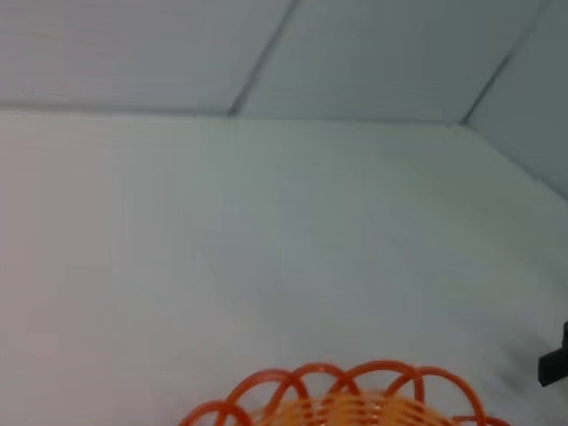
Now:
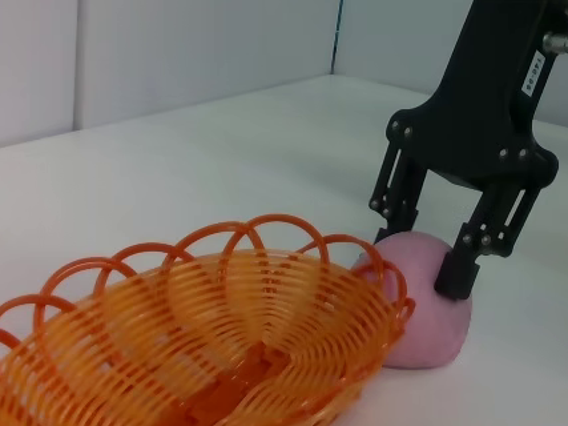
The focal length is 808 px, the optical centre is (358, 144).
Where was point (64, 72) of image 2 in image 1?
[249, 64]
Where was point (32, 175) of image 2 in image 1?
[190, 164]
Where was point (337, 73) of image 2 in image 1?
[467, 126]
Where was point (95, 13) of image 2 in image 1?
[300, 18]
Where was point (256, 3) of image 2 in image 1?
[434, 45]
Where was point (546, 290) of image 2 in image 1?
out of view
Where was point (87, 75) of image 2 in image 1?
[266, 71]
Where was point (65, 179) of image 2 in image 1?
[219, 182]
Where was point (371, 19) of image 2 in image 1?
[525, 92]
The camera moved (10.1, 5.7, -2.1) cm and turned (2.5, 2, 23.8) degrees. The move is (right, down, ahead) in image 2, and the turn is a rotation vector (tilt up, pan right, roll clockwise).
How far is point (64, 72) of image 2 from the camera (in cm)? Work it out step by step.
Match in image 1: (249, 64)
Lens distortion: small
Without the rotation = (249, 64) rotated by (-2.5, -2, -23.8) degrees = (205, 155)
Shift in x = 205 - 64 = 141 px
Pixels from centre = 205 - 358 = -153 px
Depth = (focal length * move right - pixels from centre * move ahead) / shift = (808 * 10.1 - (-153) * (-2.1)) / 141 = (8160.8 - 321.3) / 141 = 7839.5 / 141 = 55.6 cm
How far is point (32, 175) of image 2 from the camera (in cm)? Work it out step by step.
Match in image 1: (190, 164)
Lens distortion: small
Without the rotation = (190, 164) rotated by (-2.5, -2, -23.8) degrees = (190, 271)
Shift in x = 190 - 32 = 158 px
Pixels from centre = 190 - 358 = -168 px
Depth = (focal length * move right - pixels from centre * move ahead) / shift = (808 * 10.1 - (-168) * (-2.1)) / 158 = (8160.8 - 352.8) / 158 = 7808 / 158 = 49.4 cm
